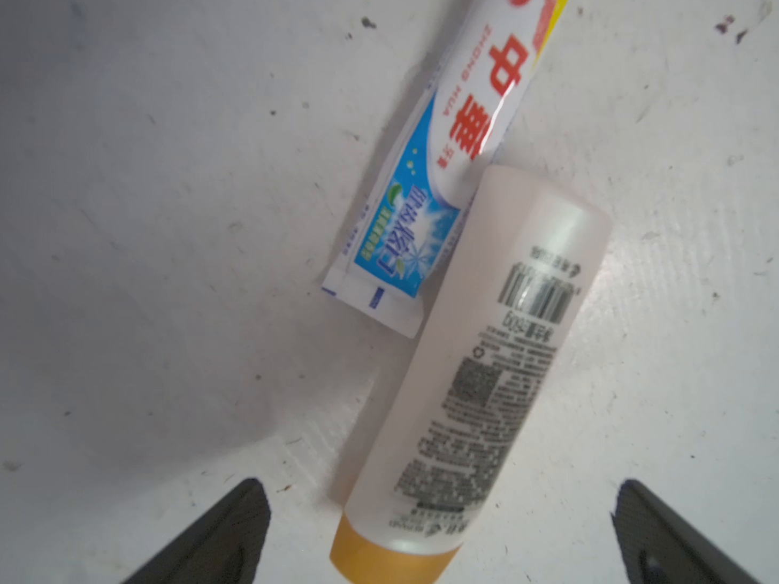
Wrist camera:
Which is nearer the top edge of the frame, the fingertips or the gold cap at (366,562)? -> The fingertips.
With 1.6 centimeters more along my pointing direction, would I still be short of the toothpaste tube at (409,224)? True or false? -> True.
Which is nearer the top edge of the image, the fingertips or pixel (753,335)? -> Pixel (753,335).
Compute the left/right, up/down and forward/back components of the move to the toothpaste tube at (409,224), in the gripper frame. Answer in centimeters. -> 0.4 centimeters to the left; 5.8 centimeters up; 3.1 centimeters forward.
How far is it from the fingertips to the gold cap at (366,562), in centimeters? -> 3.1 centimeters.
